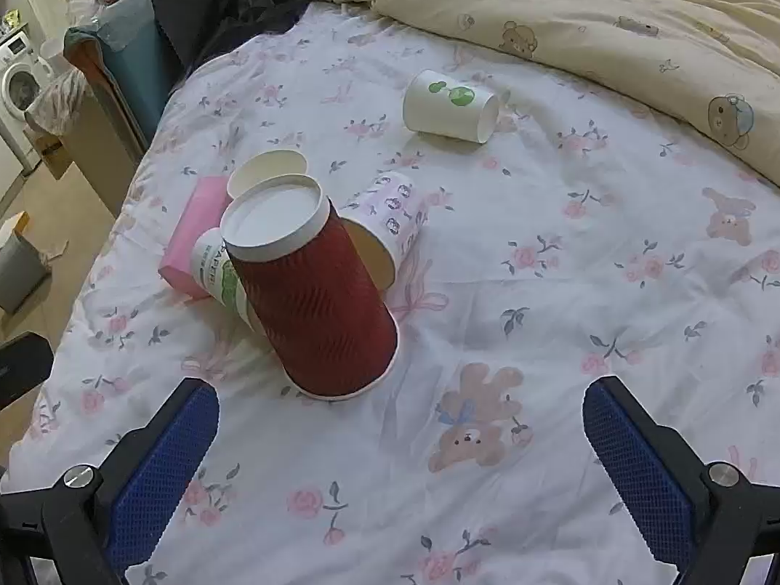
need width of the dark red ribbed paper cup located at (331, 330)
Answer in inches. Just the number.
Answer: 3
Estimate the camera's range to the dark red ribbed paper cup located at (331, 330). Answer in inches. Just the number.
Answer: 10
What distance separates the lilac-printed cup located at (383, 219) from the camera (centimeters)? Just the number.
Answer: 31
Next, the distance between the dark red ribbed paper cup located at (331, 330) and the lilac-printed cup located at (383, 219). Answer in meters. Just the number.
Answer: 0.09
